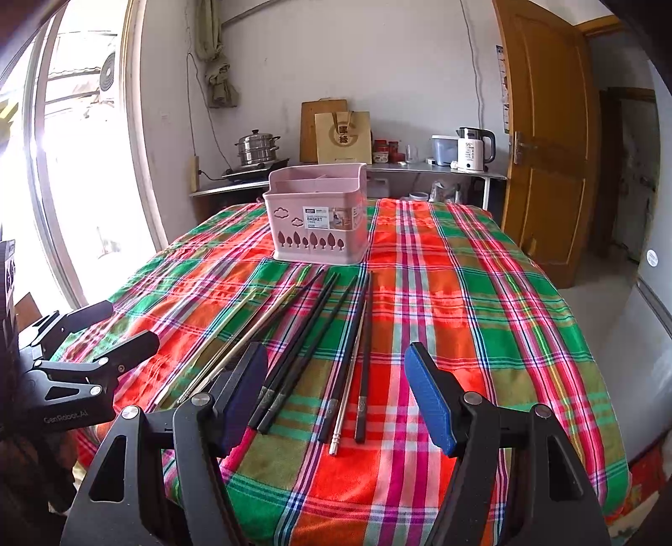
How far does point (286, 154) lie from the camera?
1652mm

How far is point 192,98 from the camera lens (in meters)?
1.18

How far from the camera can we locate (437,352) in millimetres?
226

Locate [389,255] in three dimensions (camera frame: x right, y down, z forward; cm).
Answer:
(8.5, -4.0, 39.0)

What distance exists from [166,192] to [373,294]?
1486 mm

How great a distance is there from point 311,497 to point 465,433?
4.85 inches

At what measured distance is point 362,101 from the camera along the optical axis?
4.532 feet

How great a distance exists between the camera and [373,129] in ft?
4.82

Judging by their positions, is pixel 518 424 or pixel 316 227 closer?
pixel 518 424

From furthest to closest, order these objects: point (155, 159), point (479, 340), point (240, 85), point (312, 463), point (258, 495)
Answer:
point (240, 85)
point (155, 159)
point (479, 340)
point (312, 463)
point (258, 495)

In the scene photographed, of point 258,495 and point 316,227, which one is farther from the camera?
point 316,227

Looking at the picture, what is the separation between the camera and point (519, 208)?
3.693ft

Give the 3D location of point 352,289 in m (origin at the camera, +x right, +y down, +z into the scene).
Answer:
(0.023, 0.010, 0.327)

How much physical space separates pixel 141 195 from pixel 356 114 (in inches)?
51.41

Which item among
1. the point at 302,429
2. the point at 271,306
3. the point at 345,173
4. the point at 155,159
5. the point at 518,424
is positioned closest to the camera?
the point at 518,424

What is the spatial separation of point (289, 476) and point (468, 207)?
71.5 centimetres

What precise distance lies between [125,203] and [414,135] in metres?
1.90

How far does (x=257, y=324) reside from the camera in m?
0.28

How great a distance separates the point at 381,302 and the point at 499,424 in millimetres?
241

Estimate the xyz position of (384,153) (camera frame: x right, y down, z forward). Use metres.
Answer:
(0.309, -0.780, 1.416)

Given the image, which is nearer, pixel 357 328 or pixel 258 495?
pixel 258 495

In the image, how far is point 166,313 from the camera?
0.30 m

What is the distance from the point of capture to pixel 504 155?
1335mm
